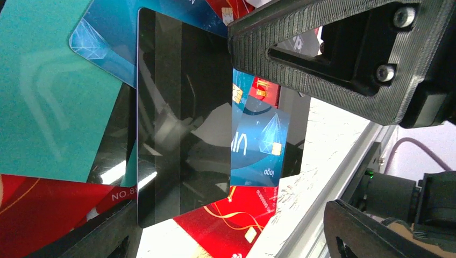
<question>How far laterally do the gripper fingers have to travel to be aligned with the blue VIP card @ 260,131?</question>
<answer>Right: 1.7 centimeters.</answer>
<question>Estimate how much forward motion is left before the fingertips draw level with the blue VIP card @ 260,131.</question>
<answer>Approximately 6.3 centimeters.</answer>
